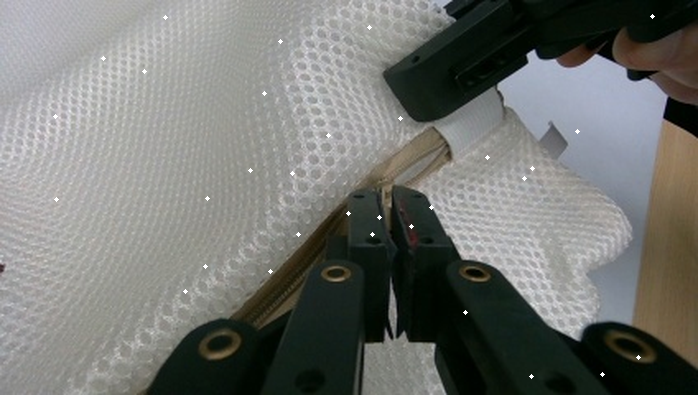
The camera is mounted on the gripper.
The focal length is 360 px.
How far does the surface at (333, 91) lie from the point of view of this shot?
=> 13.4 cm
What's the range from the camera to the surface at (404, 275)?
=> 8.0 cm
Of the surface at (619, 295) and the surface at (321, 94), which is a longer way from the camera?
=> The surface at (619, 295)
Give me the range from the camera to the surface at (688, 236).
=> 24.4 cm
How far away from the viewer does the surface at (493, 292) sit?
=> 6.3 cm
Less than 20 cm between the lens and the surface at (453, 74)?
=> Yes
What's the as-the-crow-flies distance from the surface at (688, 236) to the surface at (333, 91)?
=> 27.1 cm
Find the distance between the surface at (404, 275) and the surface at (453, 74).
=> 8.1 cm
